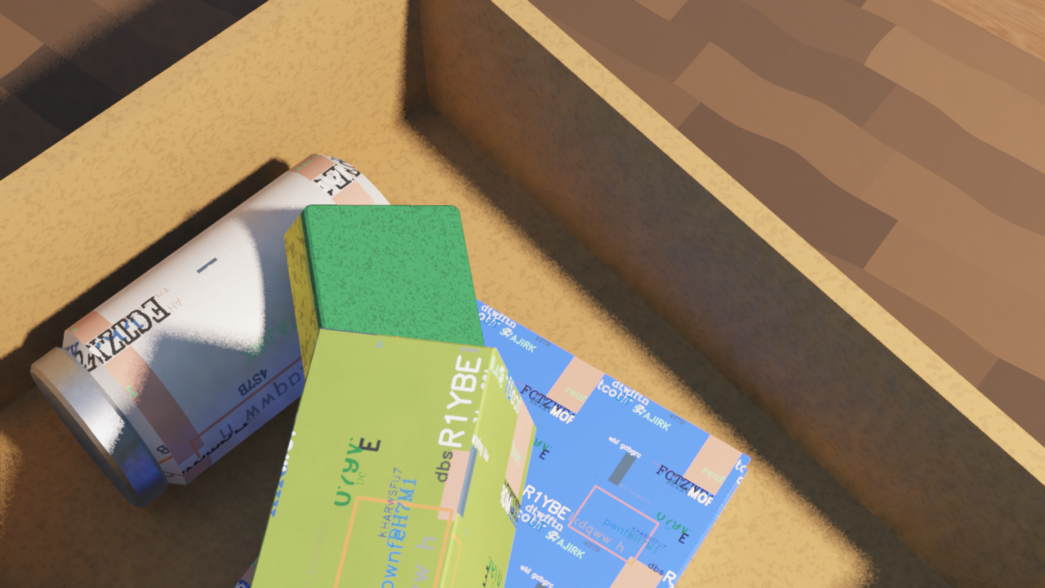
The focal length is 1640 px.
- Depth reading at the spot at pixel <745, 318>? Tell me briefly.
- Somewhere near 642 mm.
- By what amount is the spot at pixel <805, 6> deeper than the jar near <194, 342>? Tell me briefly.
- It's 173 mm farther away.
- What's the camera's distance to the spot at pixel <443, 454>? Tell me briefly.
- 497 mm from the camera.
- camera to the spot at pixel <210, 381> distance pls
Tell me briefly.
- 621 mm or so.
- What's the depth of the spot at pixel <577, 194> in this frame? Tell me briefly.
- Somewhere near 695 mm.
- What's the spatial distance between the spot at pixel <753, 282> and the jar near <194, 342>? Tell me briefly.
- Just about 212 mm.
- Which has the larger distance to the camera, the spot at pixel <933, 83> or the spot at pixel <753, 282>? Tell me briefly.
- My answer is the spot at pixel <933, 83>.
